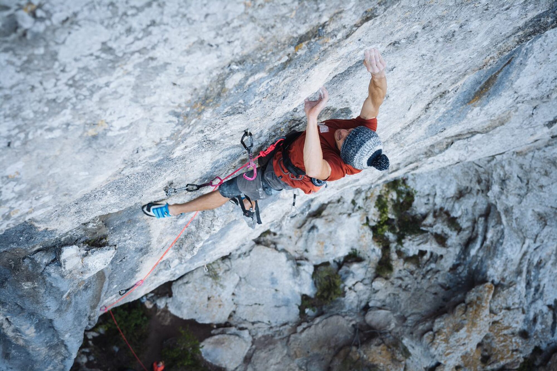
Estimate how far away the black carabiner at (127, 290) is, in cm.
599.6
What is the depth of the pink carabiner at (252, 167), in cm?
406.1
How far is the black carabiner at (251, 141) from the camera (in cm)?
357.6
